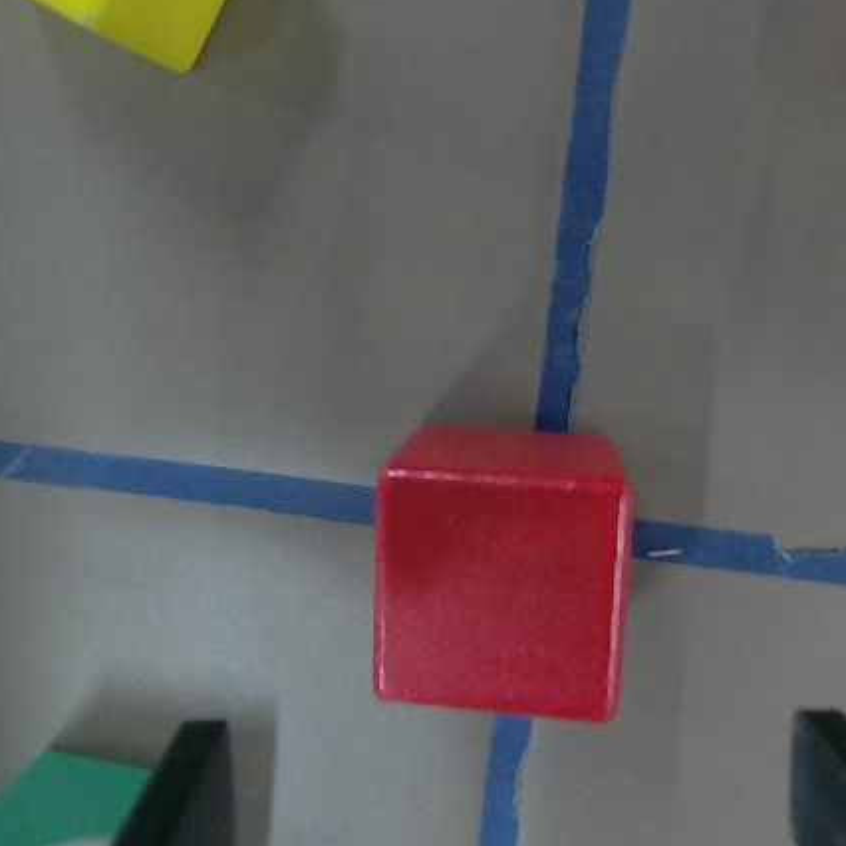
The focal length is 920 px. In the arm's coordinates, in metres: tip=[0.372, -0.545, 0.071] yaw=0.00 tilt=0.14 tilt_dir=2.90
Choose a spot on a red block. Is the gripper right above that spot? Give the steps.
Red block: at (501, 527)
Going straight down, the gripper lands at: (513, 678)
Gap right in the image ≈ -0.002 m
Gap up in the image ≈ 0.032 m
Image right, in the arm's axes = (cos(yaw), sin(yaw)) = (cos(0.00), sin(0.00)) = (1.000, 0.000)
Image up, in the arm's axes = (-sin(yaw), cos(yaw)) = (0.000, 1.000)
Move = gap right × image right + gap up × image up = -0.002 × (1.000, 0.000) + 0.032 × (0.000, 1.000) = (-0.002, 0.032) m
Goal = tip + move = (0.372, -0.545) + (-0.002, 0.032) = (0.370, -0.513) m
Length of the move = √((-0.002)² + 0.032²) = 0.032 m
Lined up (within 0.02 m)? 0.032 ≥ 0.02, so no
